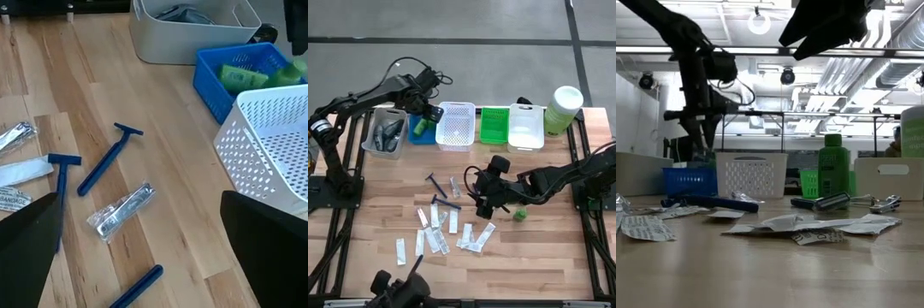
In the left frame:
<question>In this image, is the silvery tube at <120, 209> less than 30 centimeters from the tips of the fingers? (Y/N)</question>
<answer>Y</answer>
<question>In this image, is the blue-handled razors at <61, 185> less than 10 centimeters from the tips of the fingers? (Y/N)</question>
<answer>N</answer>
